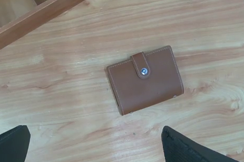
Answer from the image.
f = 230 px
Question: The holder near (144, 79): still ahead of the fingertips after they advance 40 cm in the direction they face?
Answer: Nope

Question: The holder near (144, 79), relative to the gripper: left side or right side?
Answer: Right

